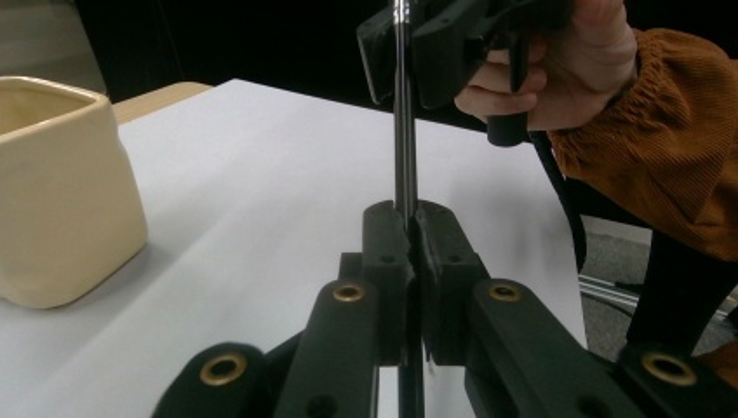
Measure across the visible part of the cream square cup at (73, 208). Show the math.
Real size ≈ 12.7 cm
Endpoints: (73, 87), (73, 300)
Apparent size = 300 - 87 = 213 px
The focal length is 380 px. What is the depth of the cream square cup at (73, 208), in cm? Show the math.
Distance from the camera = focal length · real size / apparent size = 380 · 12.7 / 213 = 22.7 cm
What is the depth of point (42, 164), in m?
0.186
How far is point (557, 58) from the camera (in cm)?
23.7
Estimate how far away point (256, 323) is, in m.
0.234
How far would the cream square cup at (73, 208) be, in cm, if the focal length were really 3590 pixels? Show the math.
Distance from the camera = focal length · real size / apparent size = 3590 · 12.7 / 213 = 214.1 cm
